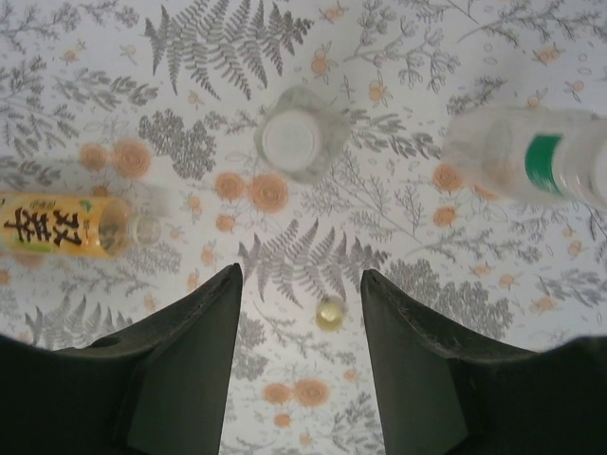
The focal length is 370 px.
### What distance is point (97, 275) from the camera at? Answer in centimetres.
42.3 centimetres

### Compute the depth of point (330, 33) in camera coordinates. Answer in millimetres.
333 millimetres

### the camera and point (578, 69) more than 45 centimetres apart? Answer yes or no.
No

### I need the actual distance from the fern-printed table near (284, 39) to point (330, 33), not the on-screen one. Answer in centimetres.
4.2 centimetres

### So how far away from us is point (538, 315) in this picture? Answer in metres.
0.381 metres

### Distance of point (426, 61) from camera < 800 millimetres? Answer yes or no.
Yes

